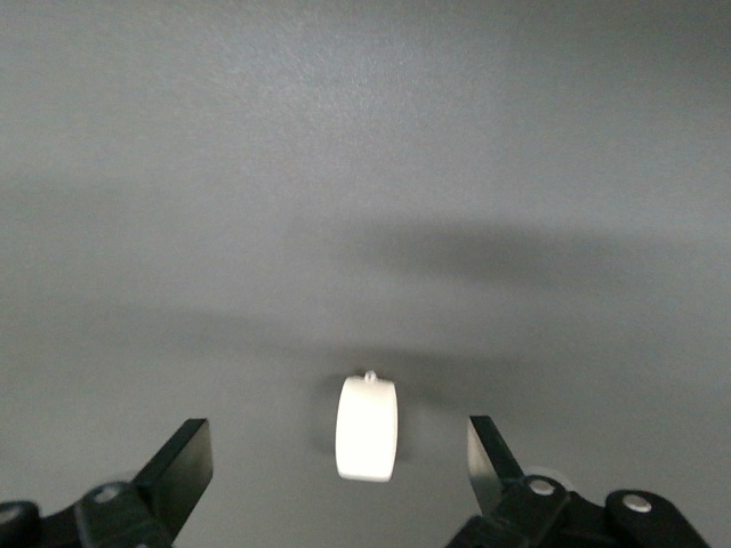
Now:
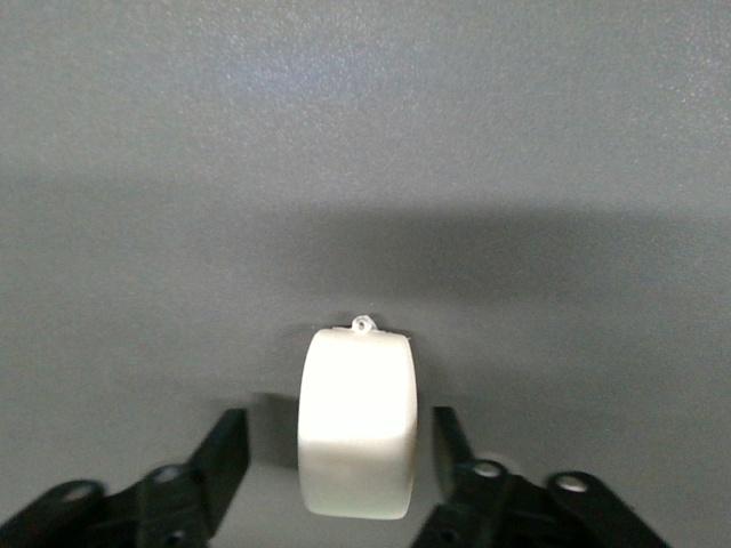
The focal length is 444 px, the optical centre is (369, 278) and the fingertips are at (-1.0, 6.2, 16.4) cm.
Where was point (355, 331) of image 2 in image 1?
[366, 382]
